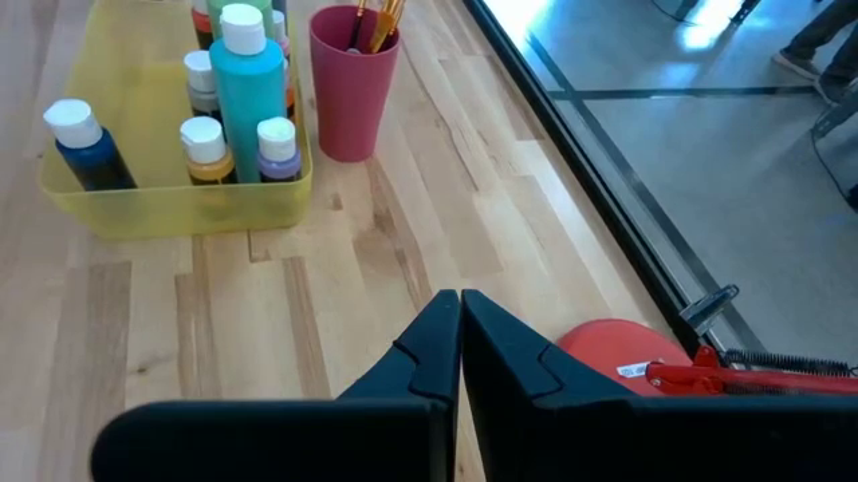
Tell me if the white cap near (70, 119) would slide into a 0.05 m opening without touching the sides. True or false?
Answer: true
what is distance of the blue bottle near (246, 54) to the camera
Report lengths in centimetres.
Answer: ~29 cm
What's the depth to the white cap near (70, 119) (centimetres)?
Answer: ~29 cm
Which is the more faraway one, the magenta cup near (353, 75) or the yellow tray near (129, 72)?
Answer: the yellow tray
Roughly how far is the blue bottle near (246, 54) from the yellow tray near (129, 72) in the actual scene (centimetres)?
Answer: ~25 cm
